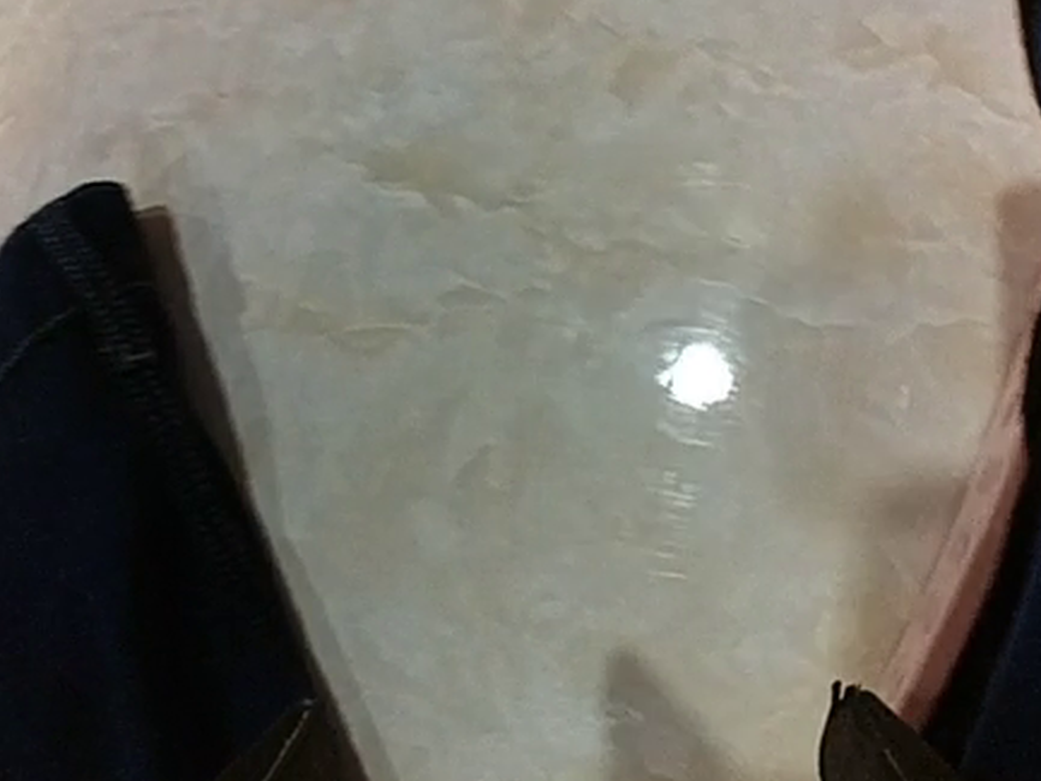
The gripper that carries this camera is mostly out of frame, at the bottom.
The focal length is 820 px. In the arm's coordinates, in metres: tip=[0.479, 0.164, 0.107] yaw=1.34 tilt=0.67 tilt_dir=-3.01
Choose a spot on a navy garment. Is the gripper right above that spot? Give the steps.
Navy garment: at (90, 645)
Where the gripper would land: (695, 615)
Gap right in the picture ~ -0.154 m
Gap up in the picture ~ -0.013 m
Picture right, in the arm's axes = (cos(yaw), sin(yaw)) = (cos(1.34), sin(1.34)) = (0.229, 0.973)
Picture up, in the arm's axes = (-sin(yaw), cos(yaw)) = (-0.973, 0.229)
Move = gap right * picture right + gap up * picture up = -0.154 * (0.229, 0.973) + (-0.013) * (-0.973, 0.229) = (-0.023, -0.153) m
New position = tip + move = (0.479, 0.164) + (-0.023, -0.153) = (0.456, 0.011) m
Distance to move = sqrt((-0.023)**2 + (-0.153)**2) = 0.155 m
Lined up (within 0.02 m)? 0.155 >= 0.02, so no
